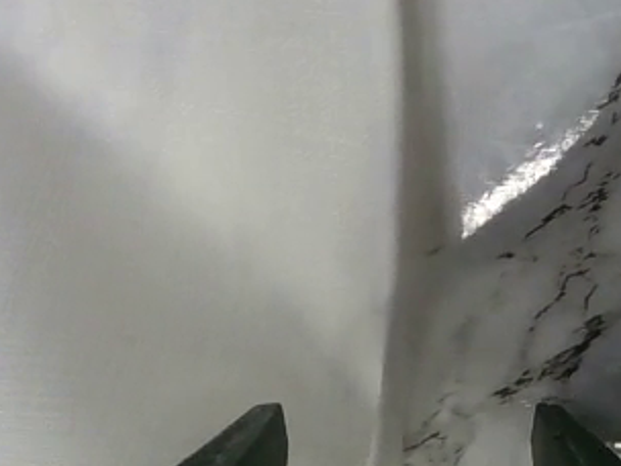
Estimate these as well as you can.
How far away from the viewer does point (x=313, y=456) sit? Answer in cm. 19.1 cm.
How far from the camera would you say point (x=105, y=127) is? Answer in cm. 19.2 cm.
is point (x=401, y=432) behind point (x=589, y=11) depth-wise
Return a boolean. True
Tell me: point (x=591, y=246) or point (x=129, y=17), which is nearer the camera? Point (x=591, y=246).
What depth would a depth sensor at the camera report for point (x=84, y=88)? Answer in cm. 19.1 cm.
